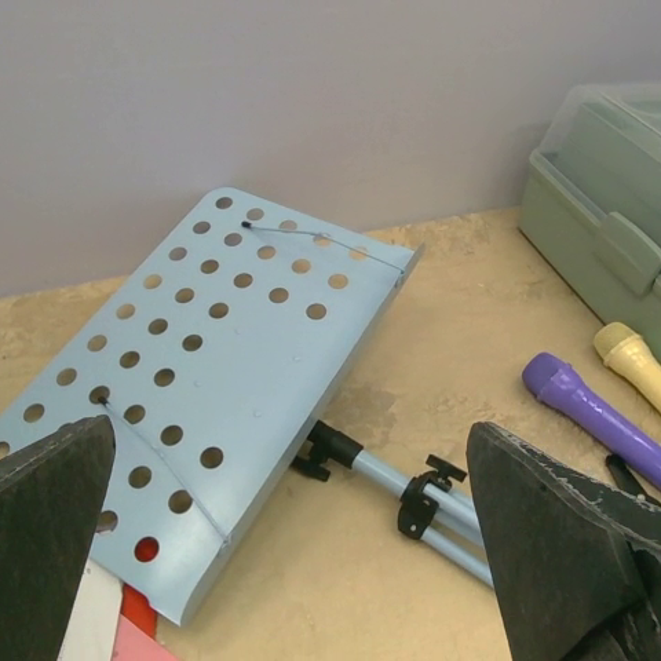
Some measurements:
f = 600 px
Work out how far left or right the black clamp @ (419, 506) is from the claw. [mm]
Probably 91 mm right.

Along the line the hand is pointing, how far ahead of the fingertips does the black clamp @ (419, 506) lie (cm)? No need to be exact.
14 cm from the fingertips.

